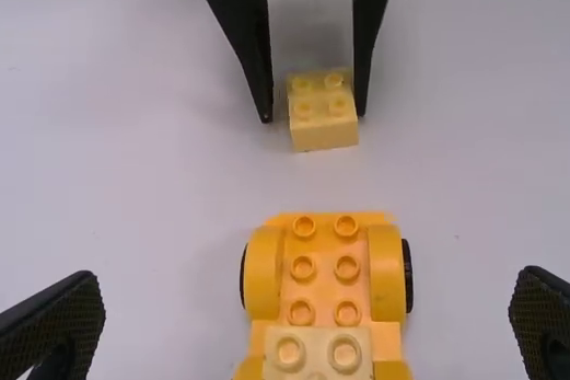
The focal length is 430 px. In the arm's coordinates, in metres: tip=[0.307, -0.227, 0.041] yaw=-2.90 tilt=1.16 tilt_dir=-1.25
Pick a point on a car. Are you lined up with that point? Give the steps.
Car: pixel (326, 289)
Spot straight below the gripper: (333, 341)
Offset right in the image ≈ -0.004 m
Offset up in the image ≈ 0.022 m
Image right, in the arm's axes = (cos(yaw), sin(yaw)) = (cos(-2.90), sin(-2.90)) = (-0.971, -0.239)
Image up, in the arm's axes = (-sin(yaw), cos(yaw)) = (0.239, -0.971)
Move = offset right * image right + offset up * image up = -0.004 * (-0.971, -0.239) + 0.022 * (0.239, -0.971) = (0.009, -0.020) m
Goal = tip + move = (0.307, -0.227) + (0.009, -0.020) = (0.316, -0.247) m
Distance to move = sqrt(0.009^2 + (-0.020)^2) = 0.022 m
Lined up (within 0.02 m)? 0.022 >= 0.02, so no
